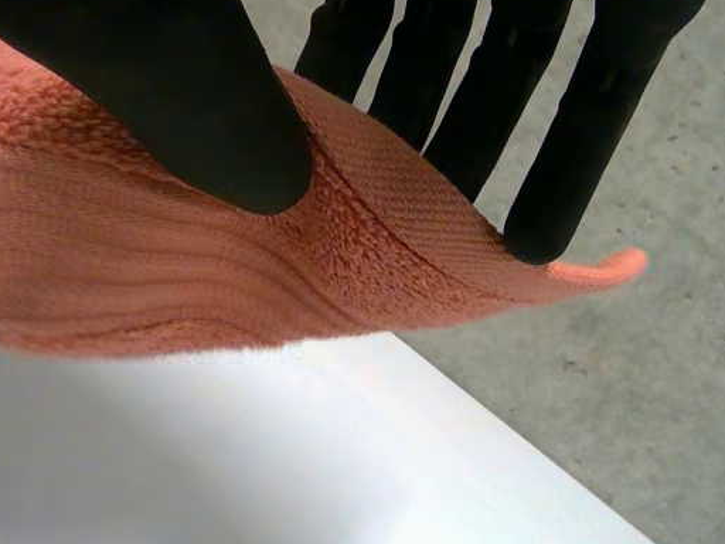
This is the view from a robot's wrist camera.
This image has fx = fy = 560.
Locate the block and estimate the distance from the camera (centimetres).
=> not visible
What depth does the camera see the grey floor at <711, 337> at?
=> 59.3 cm
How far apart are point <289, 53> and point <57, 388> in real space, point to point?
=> 50.3 cm
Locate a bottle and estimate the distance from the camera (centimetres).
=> no bottle visible
